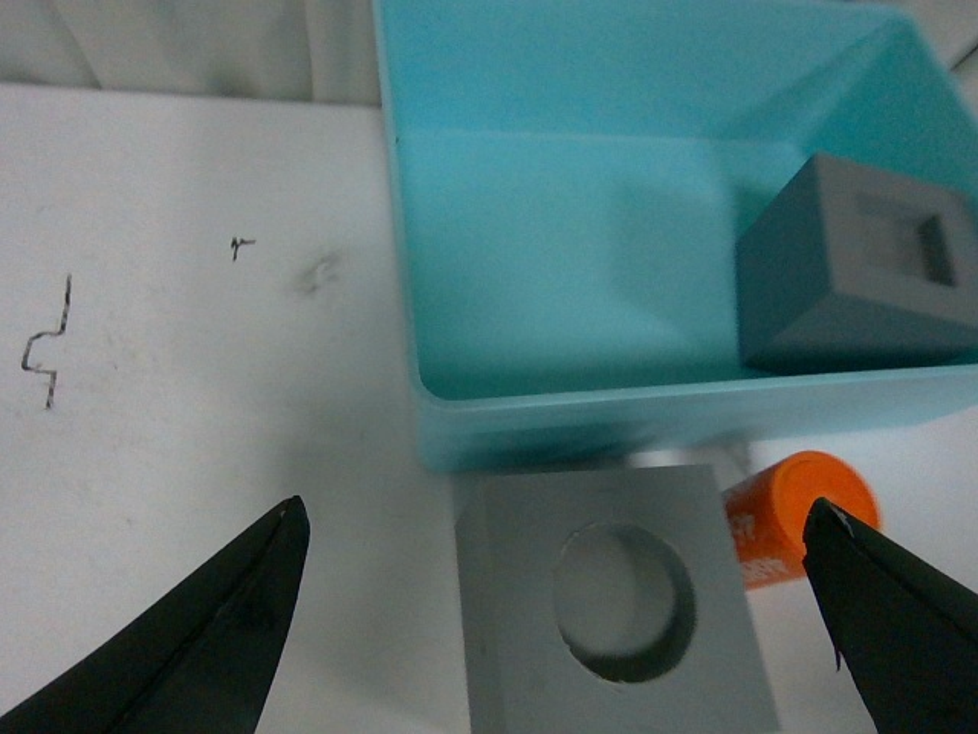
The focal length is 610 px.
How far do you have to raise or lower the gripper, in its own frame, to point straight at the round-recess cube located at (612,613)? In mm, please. It's 98mm down in the gripper's frame.
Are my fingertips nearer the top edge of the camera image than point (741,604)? Yes.
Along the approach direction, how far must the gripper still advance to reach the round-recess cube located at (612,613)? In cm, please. Roughly 5.6cm ahead of the tips.
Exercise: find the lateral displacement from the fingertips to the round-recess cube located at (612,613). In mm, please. Just about 32mm to the right.
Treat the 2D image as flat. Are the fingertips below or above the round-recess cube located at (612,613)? In the 2D image, the fingertips are above the round-recess cube located at (612,613).
